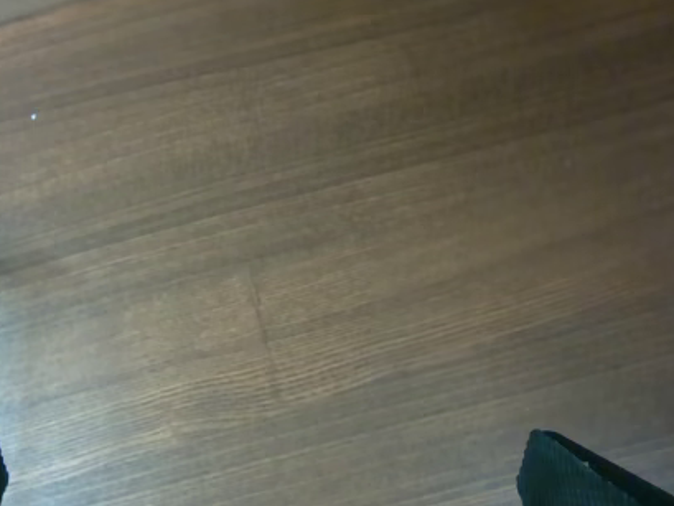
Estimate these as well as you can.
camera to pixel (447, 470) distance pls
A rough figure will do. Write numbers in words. three hundred forty-three millimetres
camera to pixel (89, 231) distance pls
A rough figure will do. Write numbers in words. three hundred seventy-eight millimetres
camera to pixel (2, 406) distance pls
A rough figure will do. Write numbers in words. three hundred thirty-three millimetres
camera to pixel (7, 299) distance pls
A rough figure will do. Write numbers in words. three hundred fifty-seven millimetres
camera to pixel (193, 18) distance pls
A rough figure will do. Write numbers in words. four hundred forty-five millimetres
